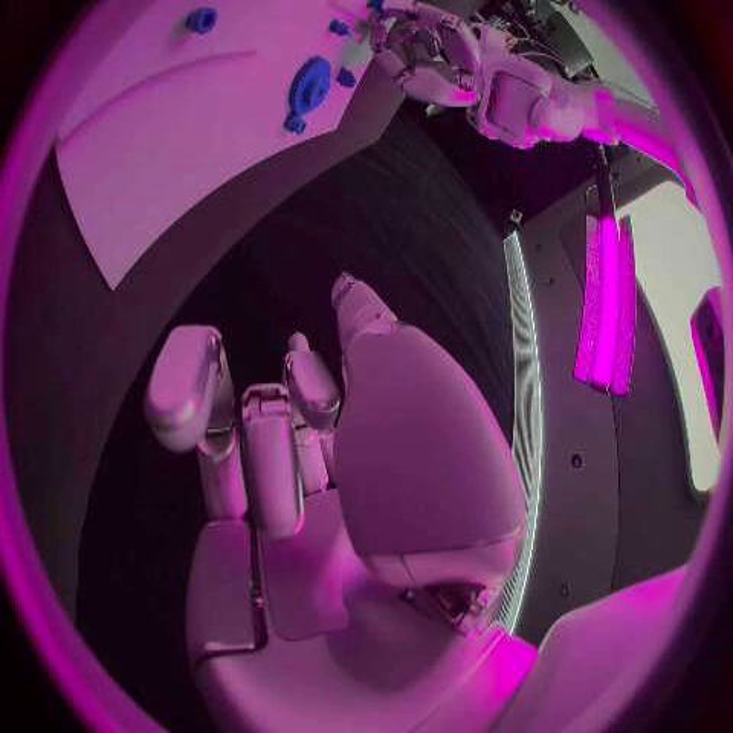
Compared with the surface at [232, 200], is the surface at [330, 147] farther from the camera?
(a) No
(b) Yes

b

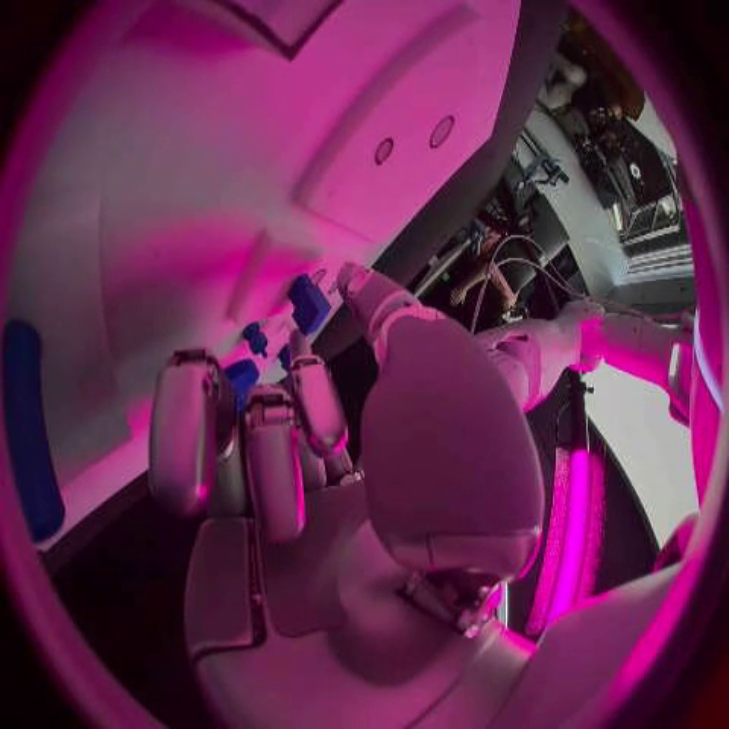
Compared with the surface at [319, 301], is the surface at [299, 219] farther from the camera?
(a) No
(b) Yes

a

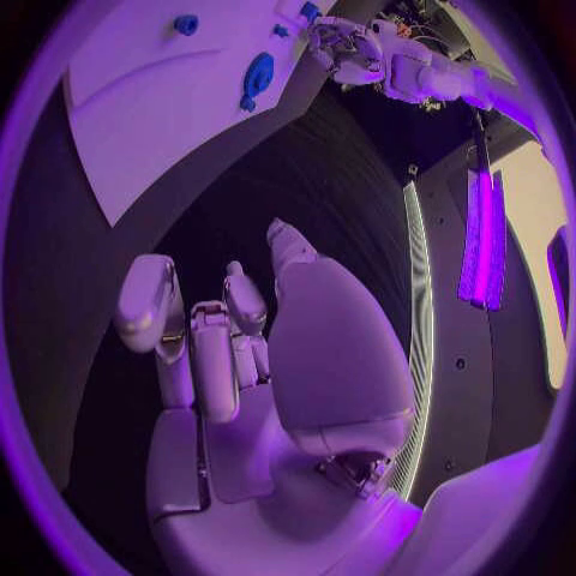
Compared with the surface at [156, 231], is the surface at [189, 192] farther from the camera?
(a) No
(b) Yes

b

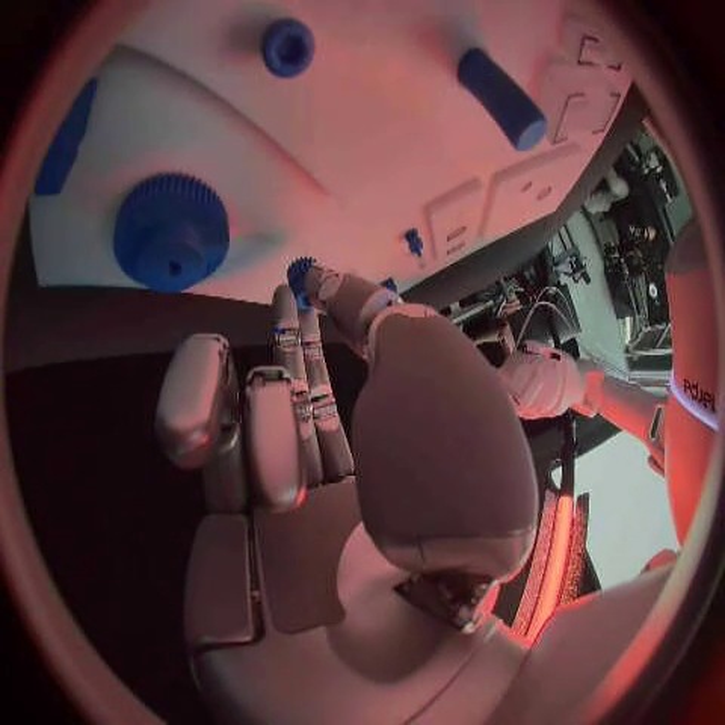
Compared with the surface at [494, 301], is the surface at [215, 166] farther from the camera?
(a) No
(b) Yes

a

